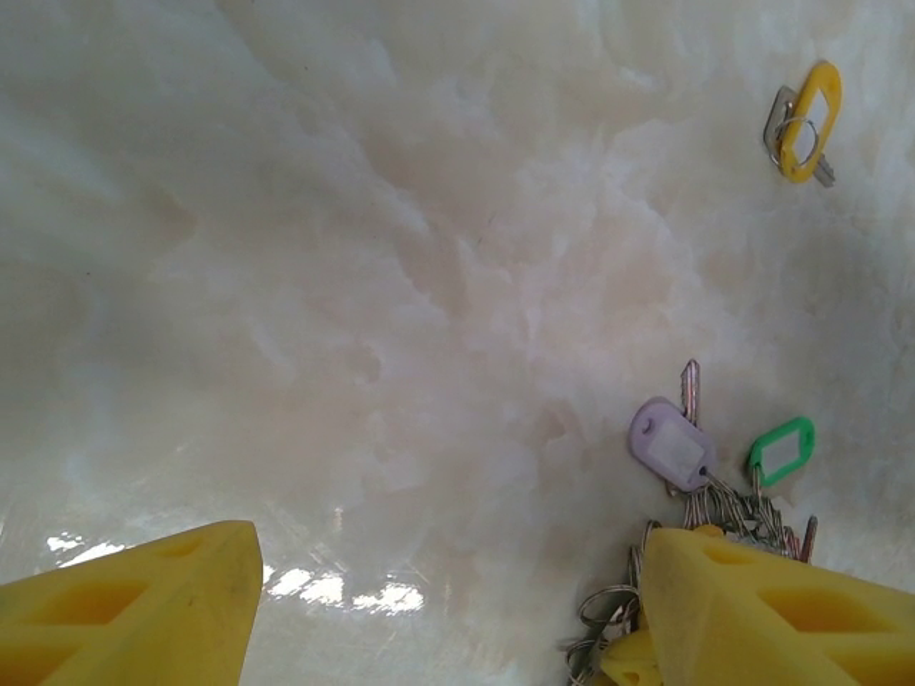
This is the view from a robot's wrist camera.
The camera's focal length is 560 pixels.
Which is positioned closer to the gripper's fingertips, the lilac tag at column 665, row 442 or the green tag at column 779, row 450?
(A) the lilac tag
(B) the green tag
(A) the lilac tag
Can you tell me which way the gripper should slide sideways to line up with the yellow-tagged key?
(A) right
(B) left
(A) right
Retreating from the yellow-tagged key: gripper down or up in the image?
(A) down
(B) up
(A) down
